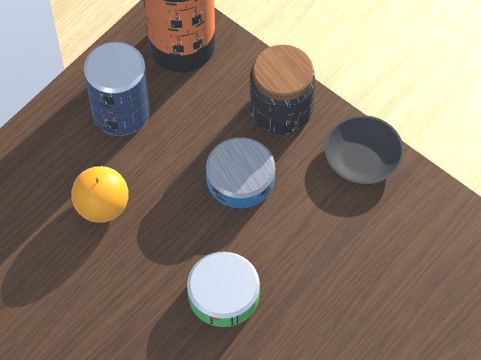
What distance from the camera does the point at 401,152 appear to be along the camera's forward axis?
1.663 metres

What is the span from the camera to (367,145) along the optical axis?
1.686m

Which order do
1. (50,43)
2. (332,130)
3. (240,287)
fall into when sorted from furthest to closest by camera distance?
(50,43), (332,130), (240,287)

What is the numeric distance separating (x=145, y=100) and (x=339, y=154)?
25.2 centimetres

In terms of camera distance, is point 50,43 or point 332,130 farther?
point 50,43

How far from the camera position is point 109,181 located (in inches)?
62.85

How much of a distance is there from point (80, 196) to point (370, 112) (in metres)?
1.158

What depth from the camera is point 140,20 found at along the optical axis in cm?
178.1

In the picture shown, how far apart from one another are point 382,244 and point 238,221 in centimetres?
17.7

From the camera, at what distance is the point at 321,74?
8.834ft

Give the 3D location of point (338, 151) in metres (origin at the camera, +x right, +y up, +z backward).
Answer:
(0.123, 0.036, -1.681)

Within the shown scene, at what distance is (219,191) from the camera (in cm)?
162.4

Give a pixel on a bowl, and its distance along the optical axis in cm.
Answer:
[364, 149], 168.3 cm

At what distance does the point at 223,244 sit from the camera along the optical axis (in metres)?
1.625

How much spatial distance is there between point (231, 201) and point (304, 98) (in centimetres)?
15.4

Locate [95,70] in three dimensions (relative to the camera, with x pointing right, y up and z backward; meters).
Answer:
(-0.174, 0.132, -1.613)

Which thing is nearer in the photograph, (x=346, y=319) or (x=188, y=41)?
(x=346, y=319)

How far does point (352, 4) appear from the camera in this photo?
277.4cm
